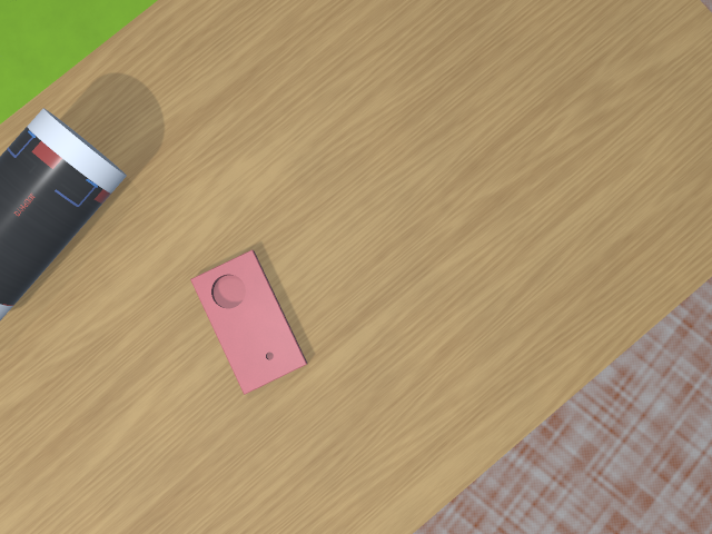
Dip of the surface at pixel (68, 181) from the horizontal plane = 38 degrees
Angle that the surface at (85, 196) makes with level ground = 64 degrees
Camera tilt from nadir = 5 degrees
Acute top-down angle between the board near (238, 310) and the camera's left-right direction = 64 degrees
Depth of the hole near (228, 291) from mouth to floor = 0.7 centimeters
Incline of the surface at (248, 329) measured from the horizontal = 0 degrees
